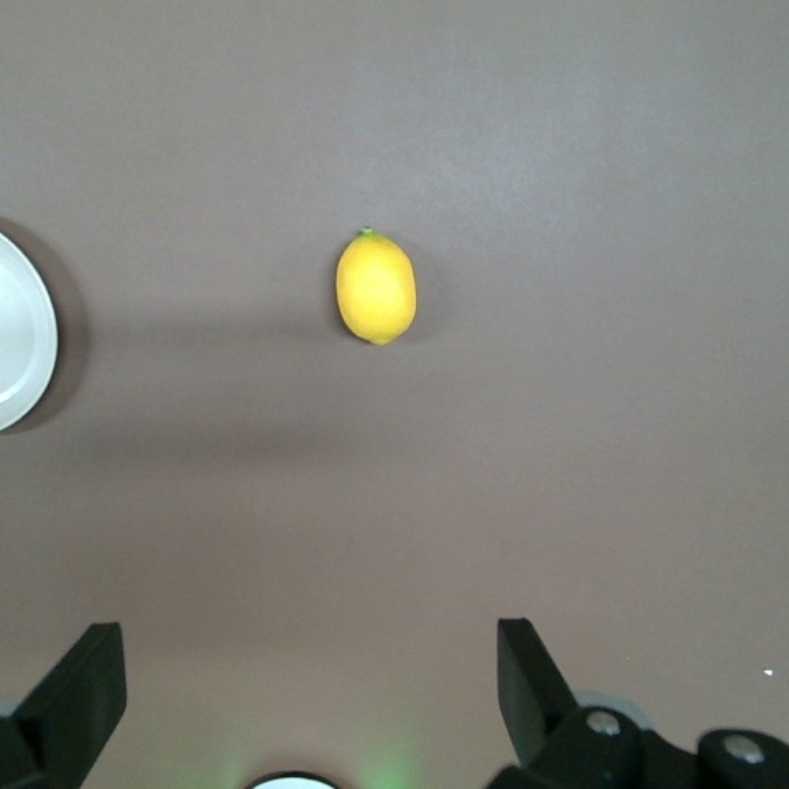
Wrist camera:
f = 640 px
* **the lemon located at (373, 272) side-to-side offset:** right by 0.029 metres
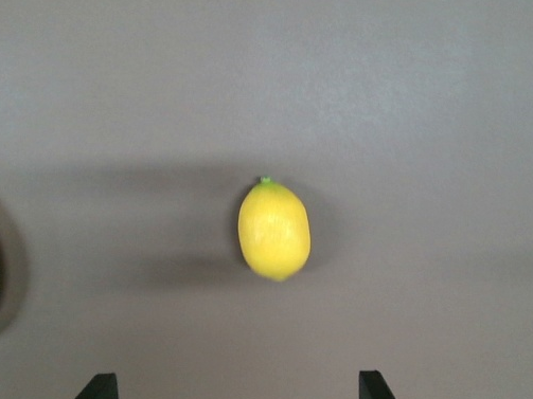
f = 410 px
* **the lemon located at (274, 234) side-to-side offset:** right by 0.020 metres
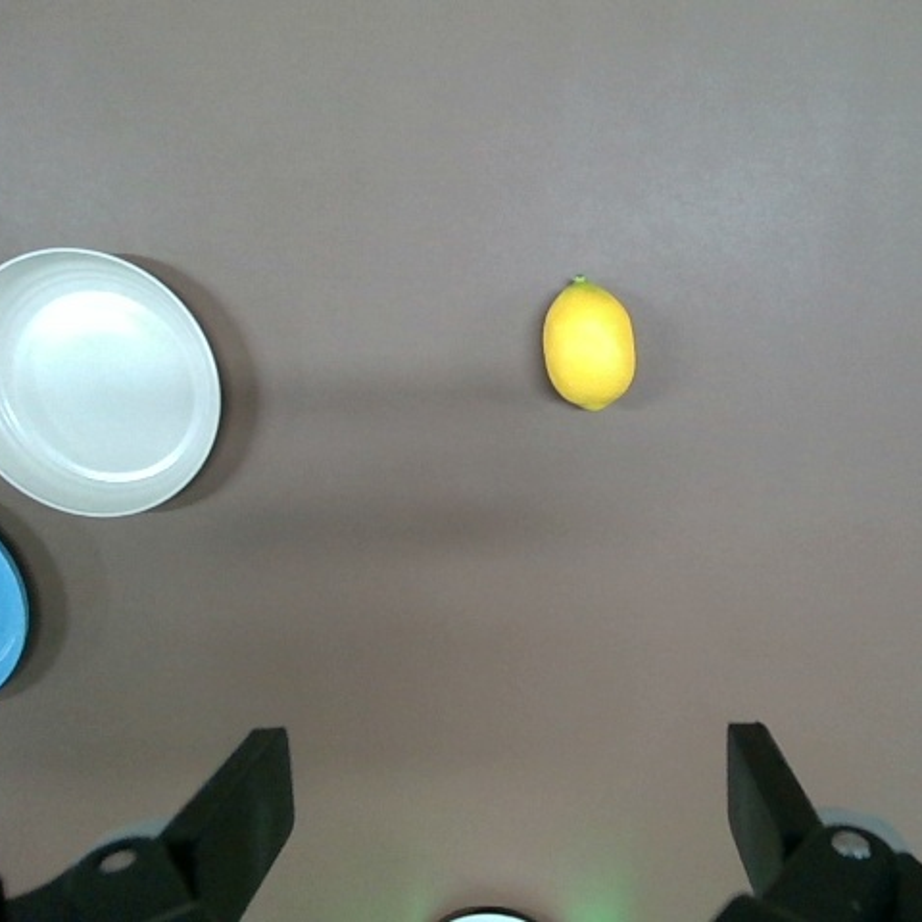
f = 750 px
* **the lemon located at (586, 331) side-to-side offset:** right by 0.032 metres
